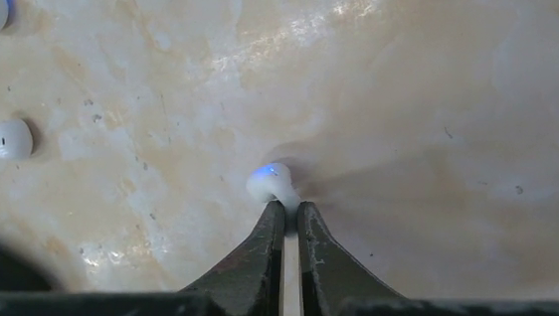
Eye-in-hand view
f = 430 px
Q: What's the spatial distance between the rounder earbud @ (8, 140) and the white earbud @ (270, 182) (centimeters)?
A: 11.5cm
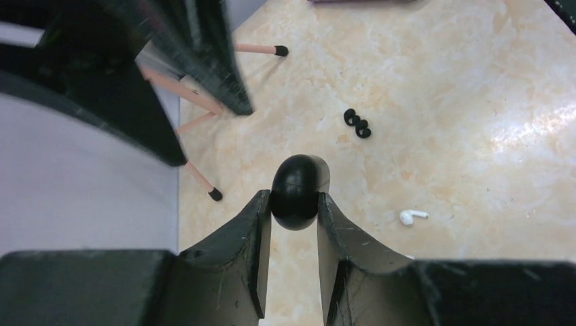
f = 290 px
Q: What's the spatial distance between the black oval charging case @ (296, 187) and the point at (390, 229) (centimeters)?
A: 26.7cm
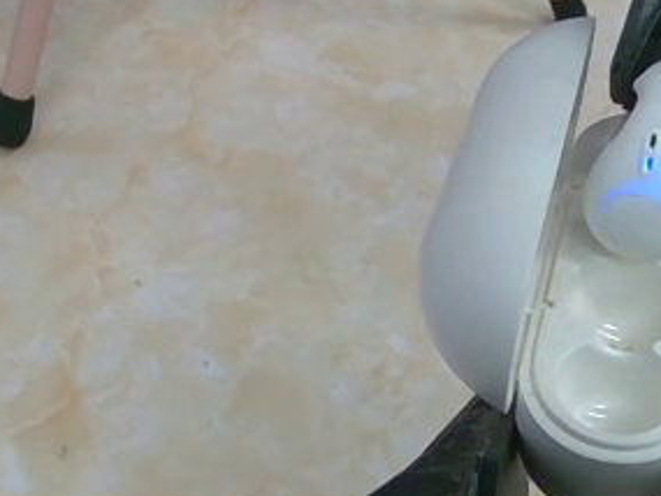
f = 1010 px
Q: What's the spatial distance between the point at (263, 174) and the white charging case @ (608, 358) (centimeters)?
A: 42.5cm
